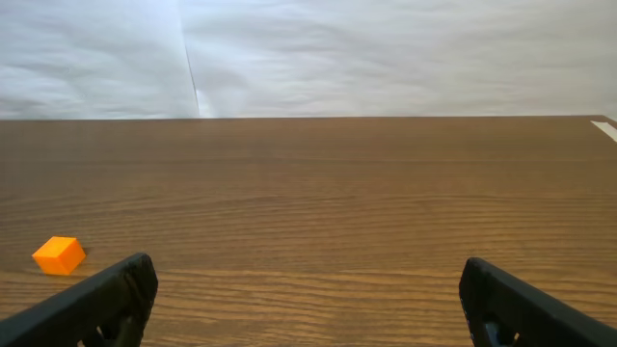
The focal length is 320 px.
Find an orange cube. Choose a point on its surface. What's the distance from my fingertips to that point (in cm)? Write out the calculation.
Where the fingertips would meet: at (308, 274), depth ≈ 9.9 cm
Orange cube: at (59, 255), depth ≈ 30.5 cm
Forward = object depth − fingertip depth = 30.5 − 9.9 = 20.6 cm
Right of the fingertips ≈ -24.1 cm
Down from the fingertips ≈ 4.6 cm
Total distance = √(forward² + right² + down²) = √(20.6² + (-24.1)² + 4.6²) = 32.0 cm
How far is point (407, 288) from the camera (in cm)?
29.5
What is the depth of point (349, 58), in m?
0.574
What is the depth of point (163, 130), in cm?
60.0
